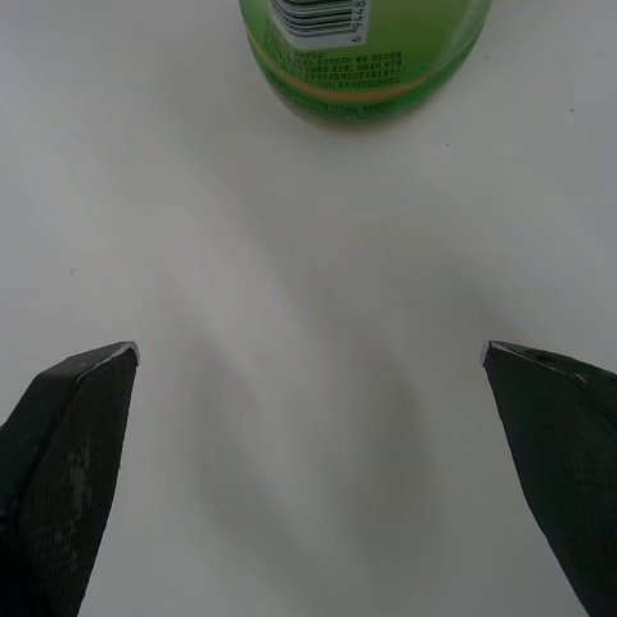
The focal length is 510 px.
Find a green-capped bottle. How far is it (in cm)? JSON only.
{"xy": [347, 61], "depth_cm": 10.8}
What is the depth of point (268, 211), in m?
0.139
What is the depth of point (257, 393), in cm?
13.4
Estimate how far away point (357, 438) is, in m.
0.128
